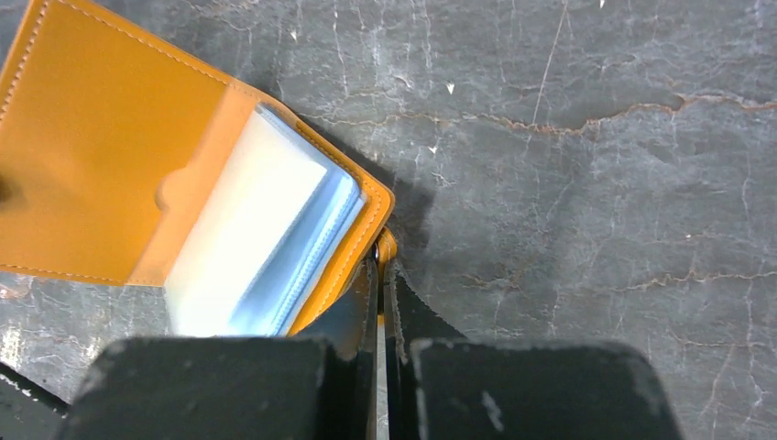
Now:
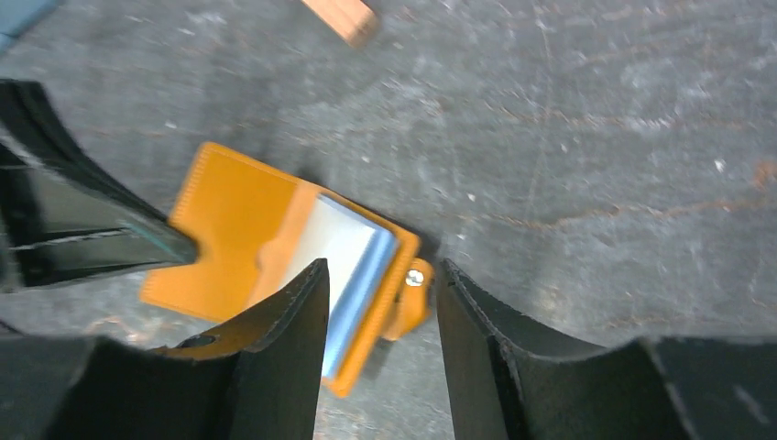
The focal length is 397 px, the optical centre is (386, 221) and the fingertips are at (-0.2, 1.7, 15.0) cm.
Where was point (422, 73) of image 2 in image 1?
out of view
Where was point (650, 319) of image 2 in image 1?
[720, 275]
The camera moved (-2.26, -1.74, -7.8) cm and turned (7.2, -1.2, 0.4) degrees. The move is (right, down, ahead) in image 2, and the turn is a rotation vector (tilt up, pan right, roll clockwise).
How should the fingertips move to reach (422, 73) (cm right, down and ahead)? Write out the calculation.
Match in image 1: out of view, so can't triangulate
Estimated depth ≈ 24.7 cm
Right of the camera = (x - centre x) * depth / focal length = (422 - 386) * 24.7 / 397 = 2.2 cm
Down from the camera = (y - centre y) * depth / focal length = (73 - 221) * 24.7 / 397 = -9.2 cm
From the fingertips = (right, down, depth) - fingertips = (2.2, -9.2, 24.7) - (-0.2, 1.7, 15.0) = (2.4, -10.9, 9.7) cm
Between the fingers? no
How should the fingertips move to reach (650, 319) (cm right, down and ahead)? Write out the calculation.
Match in image 1: (720, 275)
Lens distortion: small
With the camera's turn undone = (720, 275) rotated by (-7.2, 1.2, -0.4) degrees = (744, 326)
Shift in x = 744 - 650 = 94 px
Pixels from centre = 744 - 386 = 358 px
Depth = (focal length * move right - pixels from centre * move ahead) / shift = (397 * (-2.26) - 358 * (-7.8)) / 94 = (-897.22 - (-2792.4)) / 94 = 1895.18 / 94 = 20.2 cm
Right of the camera = (x - centre x) * depth / focal length = (650 - 386) * 20.2 / 397 = 13.4 cm
Down from the camera = (y - centre y) * depth / focal length = (319 - 221) * 20.2 / 397 = 5.0 cm
From the fingertips = (right, down, depth) - fingertips = (13.4, 5.0, 20.2) - (-0.2, 1.7, 15.0) = (13.6, 3.3, 5.2) cm
Between the fingers? no
